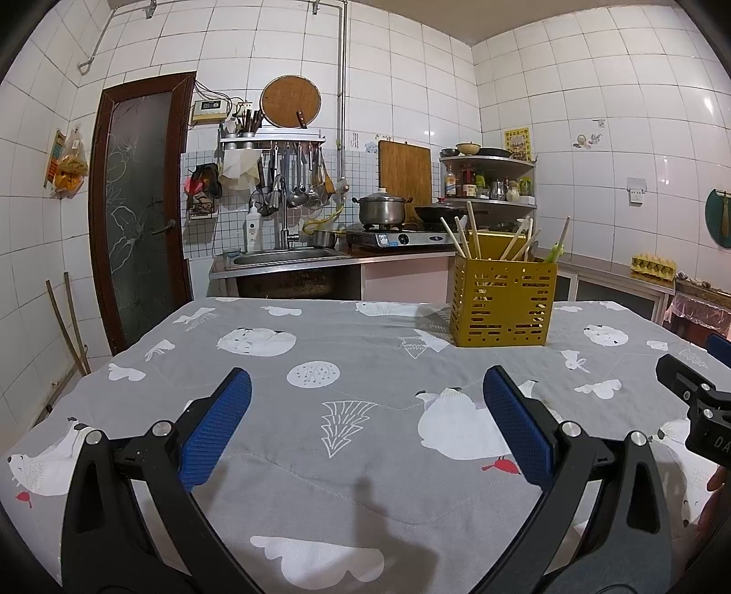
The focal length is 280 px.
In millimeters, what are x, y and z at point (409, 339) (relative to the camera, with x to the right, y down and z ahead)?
(65, 71, 409)

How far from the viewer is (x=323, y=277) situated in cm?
121.4

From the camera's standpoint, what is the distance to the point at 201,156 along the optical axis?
123.0cm

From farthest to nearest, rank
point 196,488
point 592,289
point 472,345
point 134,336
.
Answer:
1. point 134,336
2. point 592,289
3. point 472,345
4. point 196,488

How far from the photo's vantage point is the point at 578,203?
1461mm

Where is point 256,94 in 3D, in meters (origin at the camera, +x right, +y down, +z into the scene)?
(-0.638, -1.148, 1.262)

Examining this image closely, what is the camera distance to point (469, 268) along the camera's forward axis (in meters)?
0.363

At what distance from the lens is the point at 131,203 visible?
110.9 centimetres

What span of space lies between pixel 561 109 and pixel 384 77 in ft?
4.339

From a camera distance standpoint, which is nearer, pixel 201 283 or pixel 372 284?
pixel 372 284

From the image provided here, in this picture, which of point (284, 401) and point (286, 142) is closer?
point (284, 401)

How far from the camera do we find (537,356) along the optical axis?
337 mm

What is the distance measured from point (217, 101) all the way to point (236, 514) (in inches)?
68.43

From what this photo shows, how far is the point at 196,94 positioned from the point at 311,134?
762 millimetres

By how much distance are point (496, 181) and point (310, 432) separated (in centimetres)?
205.2

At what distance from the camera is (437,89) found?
70.75 inches

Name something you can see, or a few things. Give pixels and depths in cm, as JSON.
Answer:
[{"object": "pot", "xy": [382, 213], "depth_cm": 139.3}, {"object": "green-tipped utensil", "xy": [555, 251], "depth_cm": 34.2}, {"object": "dark door", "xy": [137, 206], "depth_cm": 113.5}, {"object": "sink counter", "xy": [283, 267], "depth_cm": 102.4}, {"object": "yellow slotted utensil holder", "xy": [503, 306], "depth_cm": 37.1}]

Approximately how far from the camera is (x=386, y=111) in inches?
65.31
